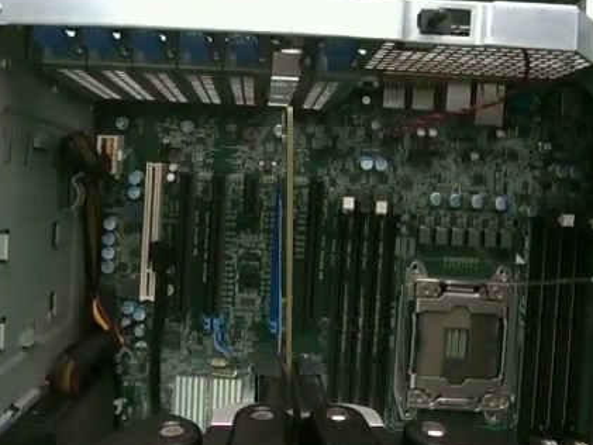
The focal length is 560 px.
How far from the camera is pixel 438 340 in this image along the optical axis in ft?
1.189

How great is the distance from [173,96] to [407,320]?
20.1 centimetres

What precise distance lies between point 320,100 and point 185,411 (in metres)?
0.208

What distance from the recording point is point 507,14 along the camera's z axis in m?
0.206

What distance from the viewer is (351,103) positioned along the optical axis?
1.162ft

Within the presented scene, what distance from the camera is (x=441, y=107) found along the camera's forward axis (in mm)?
337

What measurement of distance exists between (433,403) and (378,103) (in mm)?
194

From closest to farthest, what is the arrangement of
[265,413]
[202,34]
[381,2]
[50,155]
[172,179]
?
[265,413] < [381,2] < [202,34] < [50,155] < [172,179]

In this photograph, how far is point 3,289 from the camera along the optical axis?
231mm

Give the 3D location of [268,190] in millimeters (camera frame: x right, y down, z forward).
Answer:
(-18, -20, 353)

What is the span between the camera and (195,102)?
0.336m

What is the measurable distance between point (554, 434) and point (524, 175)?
0.544ft

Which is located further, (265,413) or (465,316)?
(465,316)

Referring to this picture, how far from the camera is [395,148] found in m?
0.357

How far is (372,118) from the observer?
0.355m

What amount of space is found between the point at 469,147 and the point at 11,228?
0.886ft

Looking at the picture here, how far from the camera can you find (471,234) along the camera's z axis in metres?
0.356

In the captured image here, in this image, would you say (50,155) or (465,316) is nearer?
(50,155)

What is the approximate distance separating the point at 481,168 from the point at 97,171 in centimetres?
23.5

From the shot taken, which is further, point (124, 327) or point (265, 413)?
point (124, 327)

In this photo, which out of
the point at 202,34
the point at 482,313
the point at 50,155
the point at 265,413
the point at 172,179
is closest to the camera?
the point at 265,413

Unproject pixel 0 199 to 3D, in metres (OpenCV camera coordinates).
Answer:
(-0.123, -0.010, 0.222)

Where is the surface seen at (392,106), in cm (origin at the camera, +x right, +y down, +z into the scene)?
(5.8, -7.1, 34.0)
